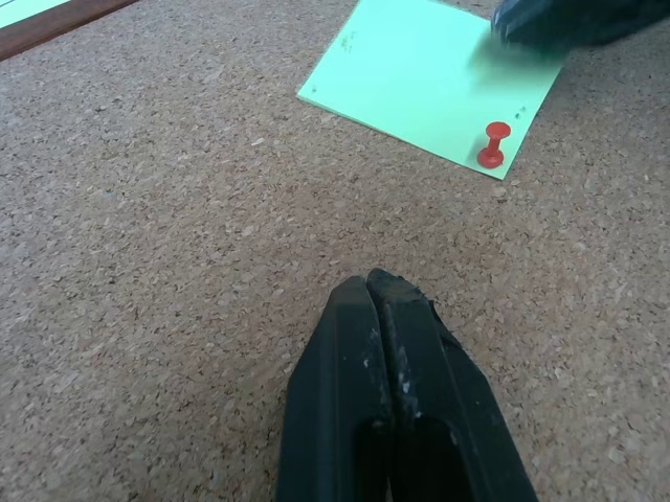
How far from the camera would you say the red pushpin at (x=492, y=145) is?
12.3 centimetres.
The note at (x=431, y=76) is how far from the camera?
15.4 centimetres.
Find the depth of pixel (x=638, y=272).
10.9 centimetres.
